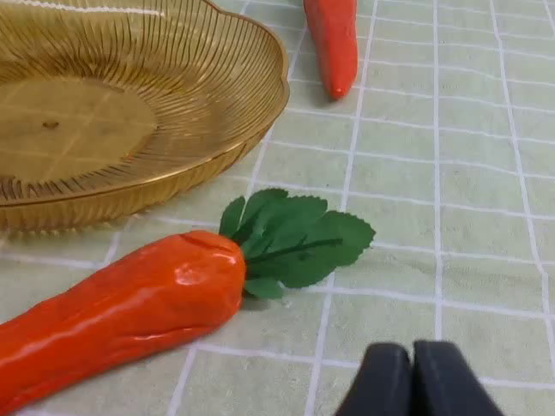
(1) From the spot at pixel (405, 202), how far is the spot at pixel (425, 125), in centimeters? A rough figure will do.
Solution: I get 9 centimetres.
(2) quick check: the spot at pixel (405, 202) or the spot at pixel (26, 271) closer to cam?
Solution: The spot at pixel (26, 271), it seems.
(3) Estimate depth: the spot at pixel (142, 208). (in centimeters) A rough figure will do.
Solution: Maybe 36 centimetres.
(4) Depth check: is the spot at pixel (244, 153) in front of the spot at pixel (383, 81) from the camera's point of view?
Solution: Yes
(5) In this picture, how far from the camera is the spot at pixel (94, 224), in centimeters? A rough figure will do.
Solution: Roughly 36 centimetres.
